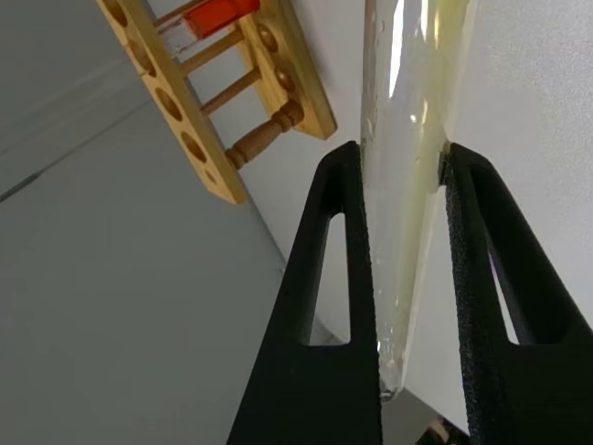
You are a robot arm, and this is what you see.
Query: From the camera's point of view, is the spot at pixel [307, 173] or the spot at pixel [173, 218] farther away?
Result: spot at pixel [173, 218]
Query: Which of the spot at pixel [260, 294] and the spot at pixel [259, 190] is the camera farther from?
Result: spot at pixel [260, 294]
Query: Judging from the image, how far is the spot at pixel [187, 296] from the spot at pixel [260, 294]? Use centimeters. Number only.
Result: 9.8
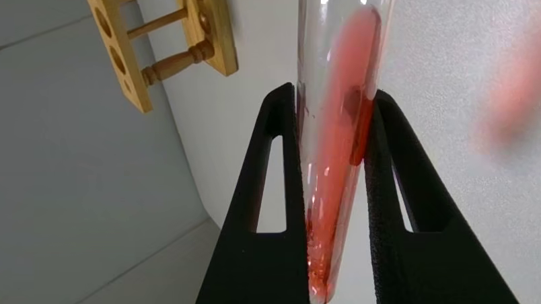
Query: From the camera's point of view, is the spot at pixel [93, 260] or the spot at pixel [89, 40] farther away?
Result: spot at pixel [93, 260]
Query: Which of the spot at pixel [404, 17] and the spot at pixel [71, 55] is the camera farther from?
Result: spot at pixel [71, 55]
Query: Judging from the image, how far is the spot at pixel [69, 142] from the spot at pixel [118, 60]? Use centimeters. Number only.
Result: 29.1
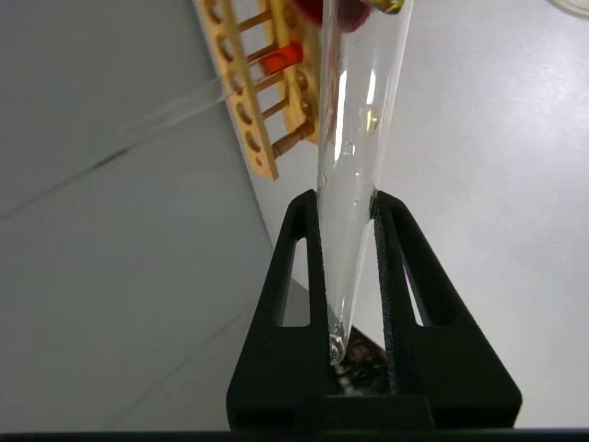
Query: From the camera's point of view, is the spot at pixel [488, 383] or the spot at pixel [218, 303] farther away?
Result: spot at pixel [218, 303]
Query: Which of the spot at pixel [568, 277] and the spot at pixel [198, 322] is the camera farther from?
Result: spot at pixel [198, 322]
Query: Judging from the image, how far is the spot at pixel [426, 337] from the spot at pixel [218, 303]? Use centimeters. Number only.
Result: 71.6
